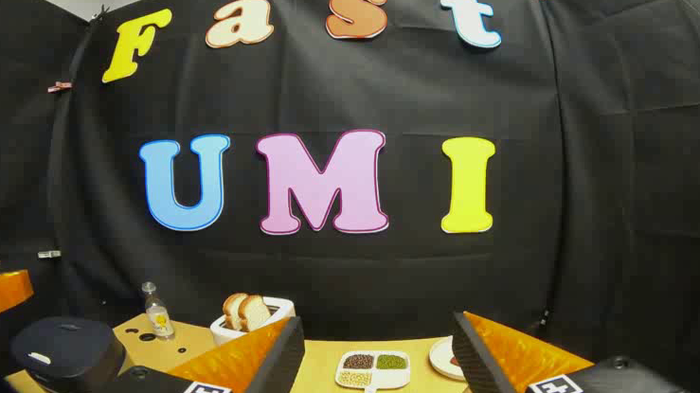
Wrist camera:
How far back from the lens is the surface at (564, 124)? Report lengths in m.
0.851 metres.
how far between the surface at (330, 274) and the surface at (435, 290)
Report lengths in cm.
32.4 centimetres.
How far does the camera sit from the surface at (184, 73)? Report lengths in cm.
78.9 centimetres.
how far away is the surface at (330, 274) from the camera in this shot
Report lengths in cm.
85.5 centimetres.
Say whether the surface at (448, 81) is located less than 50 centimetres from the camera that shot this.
No.
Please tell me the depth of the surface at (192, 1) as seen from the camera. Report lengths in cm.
75.9 centimetres.
